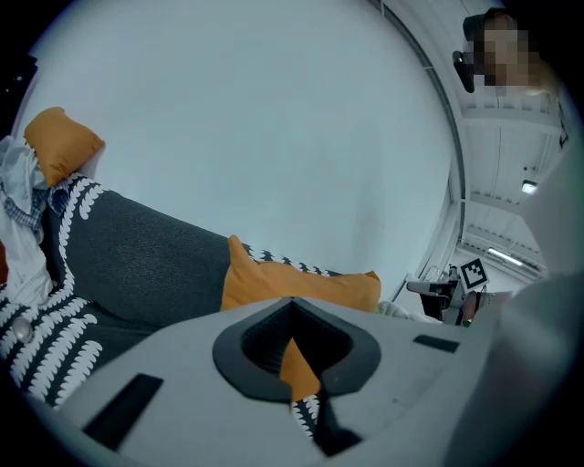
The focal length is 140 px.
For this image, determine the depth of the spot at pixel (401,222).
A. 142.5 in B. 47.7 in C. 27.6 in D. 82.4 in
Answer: C. 27.6 in
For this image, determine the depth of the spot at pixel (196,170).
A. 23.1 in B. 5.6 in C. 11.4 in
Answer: C. 11.4 in
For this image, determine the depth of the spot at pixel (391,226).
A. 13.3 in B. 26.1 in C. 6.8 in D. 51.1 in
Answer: B. 26.1 in
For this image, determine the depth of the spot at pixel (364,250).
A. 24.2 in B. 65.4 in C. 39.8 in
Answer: A. 24.2 in
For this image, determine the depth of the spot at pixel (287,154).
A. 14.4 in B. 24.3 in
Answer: A. 14.4 in
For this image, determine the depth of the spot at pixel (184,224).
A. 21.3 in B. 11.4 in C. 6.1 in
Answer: B. 11.4 in
